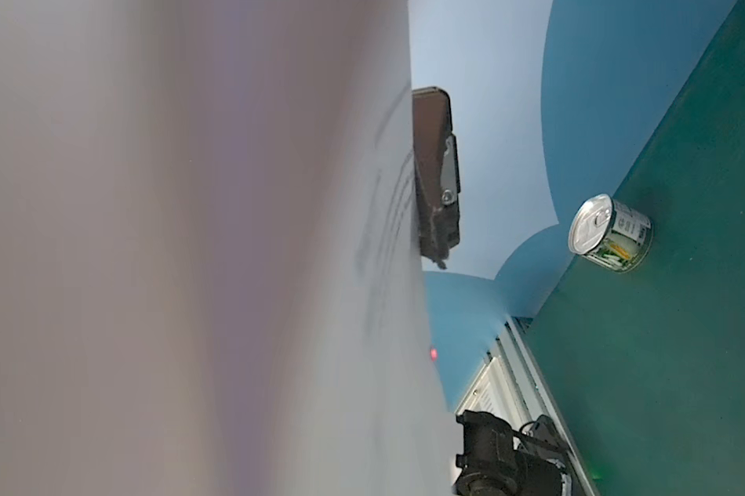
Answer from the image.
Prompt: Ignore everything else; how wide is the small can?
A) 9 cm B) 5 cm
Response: A

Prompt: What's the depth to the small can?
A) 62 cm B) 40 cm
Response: A

